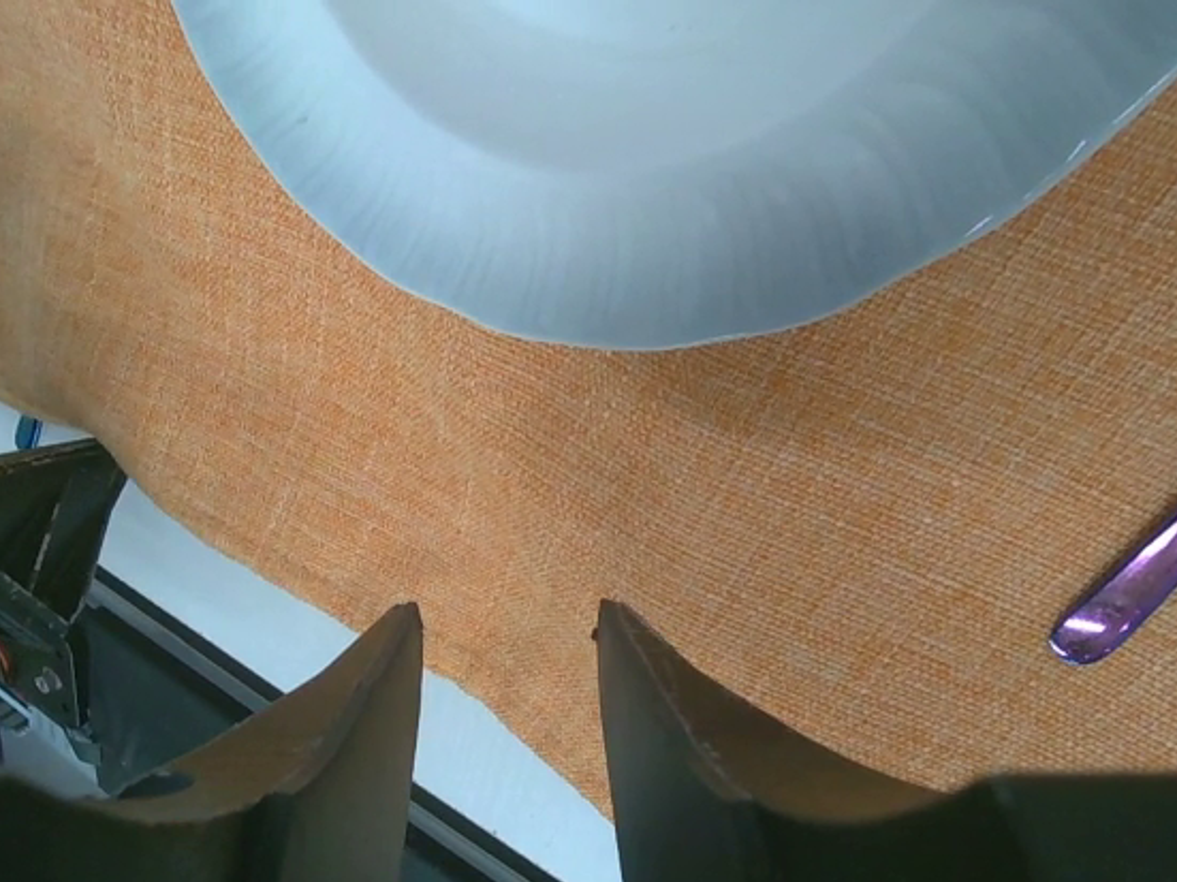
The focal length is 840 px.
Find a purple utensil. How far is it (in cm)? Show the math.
Pixel: (1150, 575)
Opposite edges: (1119, 568), (1155, 608)
Size in pixels = √((1155 - 1119)² + (608 - 568)²) = 54 px
Actual size ≈ 1.1 cm
Distance = focal length × actual size / size in pixels = 840 × 1.1 / 54 = 17.1 cm
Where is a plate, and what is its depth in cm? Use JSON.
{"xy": [586, 171], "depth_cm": 16.3}
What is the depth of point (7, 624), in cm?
26.5
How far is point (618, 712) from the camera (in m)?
0.122
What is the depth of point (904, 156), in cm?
12.9
